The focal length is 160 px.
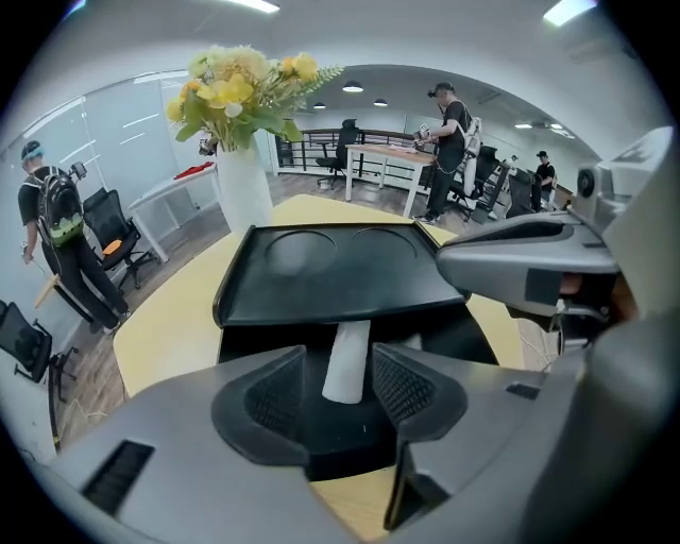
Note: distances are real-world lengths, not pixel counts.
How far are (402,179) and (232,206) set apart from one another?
11.332 feet

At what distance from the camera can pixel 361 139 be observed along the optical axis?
259.4 cm

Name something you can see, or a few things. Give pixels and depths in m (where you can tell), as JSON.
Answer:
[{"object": "yellow table", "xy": [160, 330]}, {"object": "open black box", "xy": [320, 271], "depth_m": 0.153}]

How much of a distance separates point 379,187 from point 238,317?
3.20 metres

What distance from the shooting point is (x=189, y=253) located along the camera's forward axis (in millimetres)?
1438

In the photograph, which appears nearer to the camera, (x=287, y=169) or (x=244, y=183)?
(x=244, y=183)

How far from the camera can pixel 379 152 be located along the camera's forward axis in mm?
1452

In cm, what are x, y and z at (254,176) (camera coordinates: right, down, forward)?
(-10.9, -11.9, 17.7)

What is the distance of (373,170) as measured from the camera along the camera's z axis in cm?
292.6

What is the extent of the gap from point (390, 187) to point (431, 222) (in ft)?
4.44

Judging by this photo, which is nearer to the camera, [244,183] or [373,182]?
[244,183]

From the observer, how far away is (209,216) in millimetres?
2060

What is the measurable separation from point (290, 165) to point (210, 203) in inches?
92.87

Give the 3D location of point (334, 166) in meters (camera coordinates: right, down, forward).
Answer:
(-0.085, -1.766, 2.479)

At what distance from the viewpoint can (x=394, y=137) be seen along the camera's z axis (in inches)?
95.99

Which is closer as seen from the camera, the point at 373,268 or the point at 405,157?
the point at 373,268

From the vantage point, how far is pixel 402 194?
101.32 inches

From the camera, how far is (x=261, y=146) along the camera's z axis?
2.91 m
